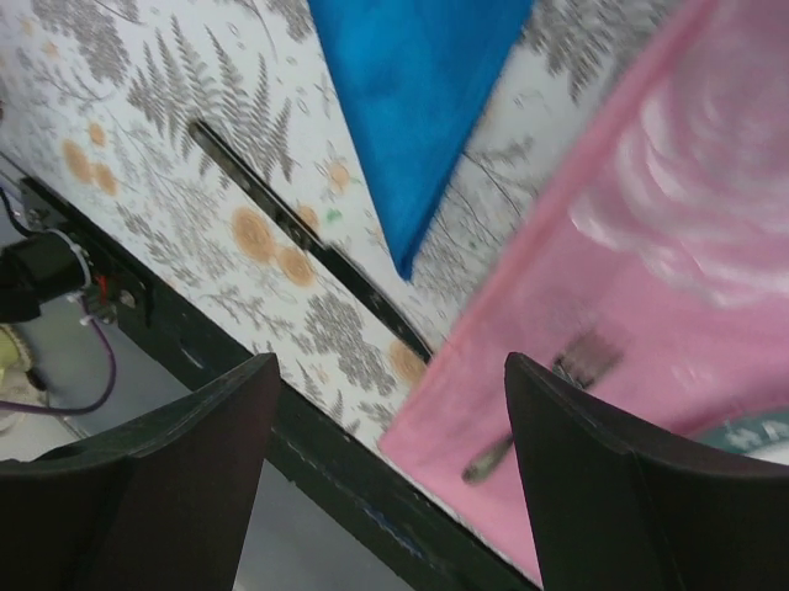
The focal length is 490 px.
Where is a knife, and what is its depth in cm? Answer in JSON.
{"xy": [210, 140], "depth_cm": 31.1}
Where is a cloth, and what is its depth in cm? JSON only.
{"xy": [414, 67], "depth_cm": 22.2}
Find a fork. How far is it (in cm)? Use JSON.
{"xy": [589, 356], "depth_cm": 23.7}
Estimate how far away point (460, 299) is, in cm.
27.0
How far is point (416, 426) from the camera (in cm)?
32.3
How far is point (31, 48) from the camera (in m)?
0.385
